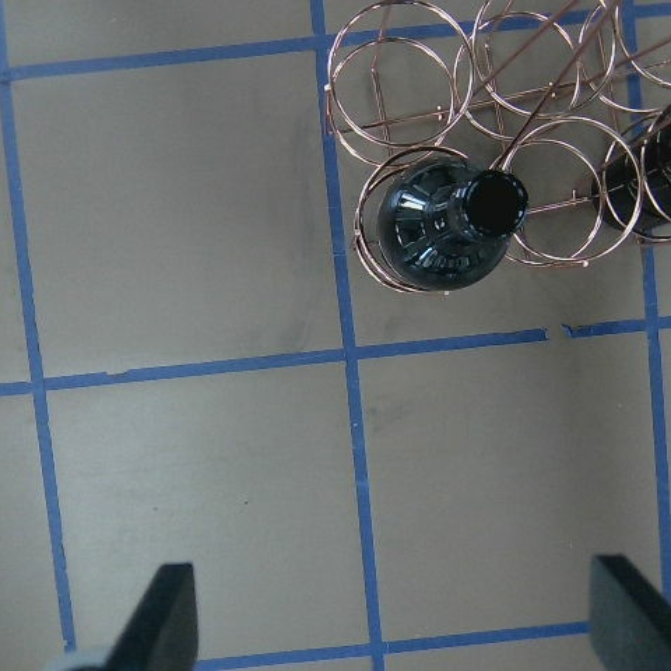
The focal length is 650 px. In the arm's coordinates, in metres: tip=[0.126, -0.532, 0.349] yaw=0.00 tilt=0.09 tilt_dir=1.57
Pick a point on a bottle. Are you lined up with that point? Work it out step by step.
Bottle: pixel (450, 215)
Spot straight below the gripper: (357, 410)
Error right in the image ≈ 0.036 m
Error up in the image ≈ 0.109 m
Image right, in the arm's axes = (cos(yaw), sin(yaw)) = (cos(0.00), sin(0.00)) = (1.000, 0.000)
Image up, in the arm's axes = (-sin(yaw), cos(yaw)) = (0.000, 1.000)
Move = error right * image right + error up * image up = 0.036 * (1.000, 0.000) + 0.109 * (0.000, 1.000) = (0.036, 0.109) m
Target = tip + move = (0.126, -0.532) + (0.036, 0.109) = (0.162, -0.423) m
Distance to move = sqrt(0.036^2 + 0.109^2) = 0.115 m
Lined up (within 0.02 m)? 0.115 >= 0.02, so no
